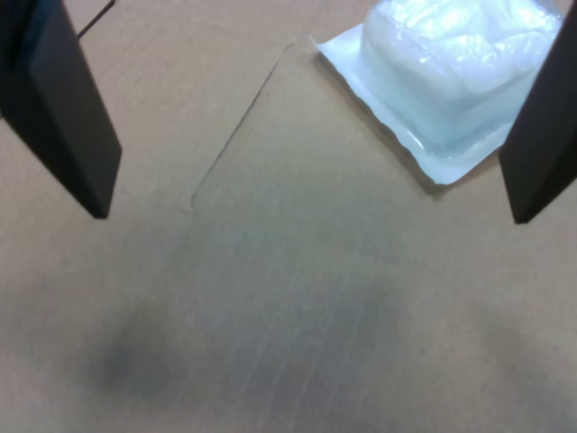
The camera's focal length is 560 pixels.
Between the point at x=292, y=143 and the point at x=156, y=331, the more distant from the lens is the point at x=292, y=143.
Subtracting the depth of the point at x=228, y=340 from that of the point at x=458, y=224 gives 2.1 centimetres.
The Euclidean distance from the packet at x=451, y=76 to the point at x=526, y=240 measures 5.0 centimetres.
From the lens, the point at x=526, y=240 is about 15.4 centimetres away.
Between the point at x=342, y=90 and the packet at x=451, y=76, the greater distance from the camera belongs to the point at x=342, y=90.
From the lens, the point at x=544, y=216 is about 15.8 centimetres away.
A string stretched from the point at x=292, y=143 to the point at x=342, y=90 would measure 3.0 centimetres.
